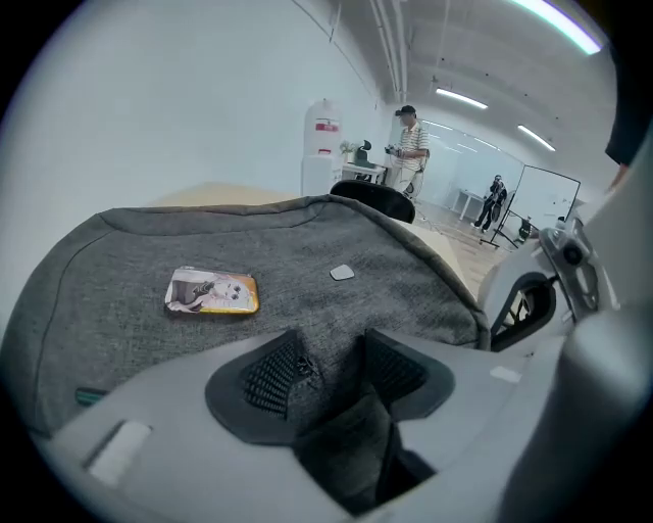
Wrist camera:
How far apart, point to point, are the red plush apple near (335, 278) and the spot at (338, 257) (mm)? The camera can't see the red plush apple from here.
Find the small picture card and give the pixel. (211, 292)
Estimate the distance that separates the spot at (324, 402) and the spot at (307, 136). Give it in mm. roughly 1389 mm
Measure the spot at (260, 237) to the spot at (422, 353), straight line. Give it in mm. roughly 156 mm
